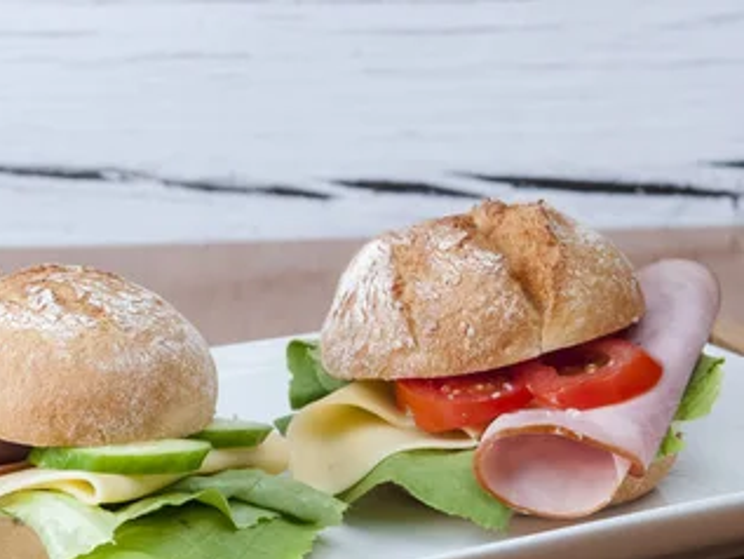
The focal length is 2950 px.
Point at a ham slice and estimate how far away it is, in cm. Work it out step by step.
Location: (606, 433)
Edges: (515, 508), (717, 283)
Size in pixels = √((717 - 515)² + (508 - 283)²) = 302 px
Physical size ≈ 8.6 cm
Depth = focal length × physical size / size in pixels = 2950 × 8.6 / 302 = 84.0 cm
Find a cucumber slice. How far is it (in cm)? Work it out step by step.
Location: (127, 456)
Edges: (31, 461), (210, 452)
Size in pixels = √((210 - 31)² + (461 - 452)²) = 179 px
Physical size ≈ 4.8 cm
Depth = focal length × physical size / size in pixels = 2950 × 4.8 / 179 = 79.1 cm
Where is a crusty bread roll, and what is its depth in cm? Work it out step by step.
Location: (475, 294)
Edges: (325, 322), (630, 264)
Size in pixels = √((630 - 325)² + (322 - 264)²) = 310 px
Physical size ≈ 9.2 cm
Depth = focal length × physical size / size in pixels = 2950 × 9.2 / 310 = 87.5 cm
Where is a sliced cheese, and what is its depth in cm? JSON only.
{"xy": [106, 485], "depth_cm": 78.6}
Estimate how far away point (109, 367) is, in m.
0.80
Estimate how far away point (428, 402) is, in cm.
87.0
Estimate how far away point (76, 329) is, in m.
0.81
